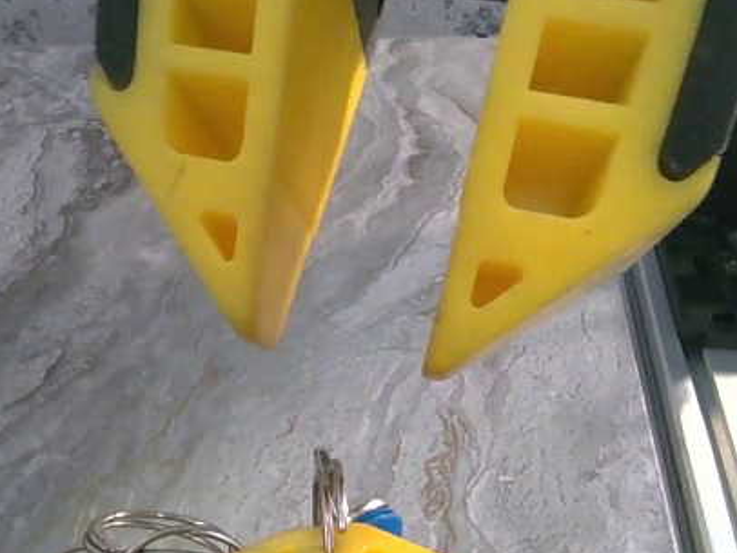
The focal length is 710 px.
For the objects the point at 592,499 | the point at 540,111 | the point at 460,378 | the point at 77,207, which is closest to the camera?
the point at 540,111

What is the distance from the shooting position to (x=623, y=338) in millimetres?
335

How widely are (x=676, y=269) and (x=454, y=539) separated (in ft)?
0.59

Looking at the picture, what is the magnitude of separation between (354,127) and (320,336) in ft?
0.64

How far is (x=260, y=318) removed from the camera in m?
0.09

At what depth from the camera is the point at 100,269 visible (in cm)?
38.4

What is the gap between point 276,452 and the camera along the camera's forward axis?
0.959 ft

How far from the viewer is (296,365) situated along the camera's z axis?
32.8 centimetres

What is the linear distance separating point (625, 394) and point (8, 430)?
27.1cm

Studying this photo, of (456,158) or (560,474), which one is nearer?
(560,474)

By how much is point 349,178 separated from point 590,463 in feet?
0.75

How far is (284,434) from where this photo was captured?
0.982 ft

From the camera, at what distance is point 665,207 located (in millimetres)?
79

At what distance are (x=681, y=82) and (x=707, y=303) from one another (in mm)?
290

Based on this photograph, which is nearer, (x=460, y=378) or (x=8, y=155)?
(x=460, y=378)

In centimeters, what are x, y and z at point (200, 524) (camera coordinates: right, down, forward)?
(-6.4, 9.4, 26.2)

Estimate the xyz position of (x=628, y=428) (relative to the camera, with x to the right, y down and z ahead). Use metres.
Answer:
(0.106, 0.063, 0.298)

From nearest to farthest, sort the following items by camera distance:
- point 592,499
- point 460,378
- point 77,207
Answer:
point 592,499, point 460,378, point 77,207

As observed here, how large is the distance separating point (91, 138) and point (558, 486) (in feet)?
1.27

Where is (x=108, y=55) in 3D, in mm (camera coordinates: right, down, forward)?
(-33, -28, 87)

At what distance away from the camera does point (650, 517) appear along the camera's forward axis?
268 mm

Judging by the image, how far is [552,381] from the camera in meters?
0.32

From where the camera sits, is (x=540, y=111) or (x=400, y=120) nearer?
(x=540, y=111)
